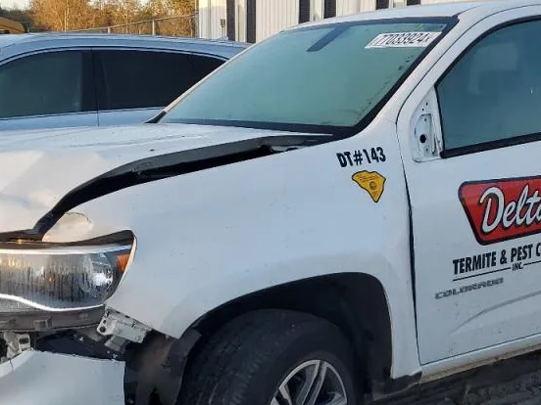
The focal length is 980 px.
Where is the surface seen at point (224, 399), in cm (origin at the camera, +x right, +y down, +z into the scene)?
(-14, 60, 297)

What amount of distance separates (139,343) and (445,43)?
1.77 metres

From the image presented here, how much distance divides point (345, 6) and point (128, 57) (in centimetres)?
1570

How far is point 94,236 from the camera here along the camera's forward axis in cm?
285

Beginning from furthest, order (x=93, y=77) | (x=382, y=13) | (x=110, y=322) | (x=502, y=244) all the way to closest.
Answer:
(x=93, y=77)
(x=382, y=13)
(x=502, y=244)
(x=110, y=322)

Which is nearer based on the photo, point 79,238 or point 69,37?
point 79,238

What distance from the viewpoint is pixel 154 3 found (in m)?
52.8

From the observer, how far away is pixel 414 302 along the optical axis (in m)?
3.48

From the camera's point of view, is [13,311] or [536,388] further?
[536,388]

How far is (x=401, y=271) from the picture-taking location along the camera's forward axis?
11.2 ft

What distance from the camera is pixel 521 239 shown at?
3793 millimetres

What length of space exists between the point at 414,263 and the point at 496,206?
46 cm

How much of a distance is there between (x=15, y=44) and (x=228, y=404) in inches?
182

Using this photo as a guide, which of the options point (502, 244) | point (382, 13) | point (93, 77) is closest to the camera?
point (502, 244)

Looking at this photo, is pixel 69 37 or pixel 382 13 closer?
pixel 382 13

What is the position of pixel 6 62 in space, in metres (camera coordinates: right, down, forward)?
(-1.76, -0.93, 6.86)

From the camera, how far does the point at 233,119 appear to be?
4.14 metres

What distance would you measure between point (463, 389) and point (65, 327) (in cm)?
268

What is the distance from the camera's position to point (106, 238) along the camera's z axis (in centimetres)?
287

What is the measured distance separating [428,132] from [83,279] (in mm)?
1461

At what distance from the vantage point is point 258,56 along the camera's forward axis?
4717 millimetres

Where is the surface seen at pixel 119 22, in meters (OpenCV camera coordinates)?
(-7.59, -9.08, 51.60)

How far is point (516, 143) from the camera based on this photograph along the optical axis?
386cm
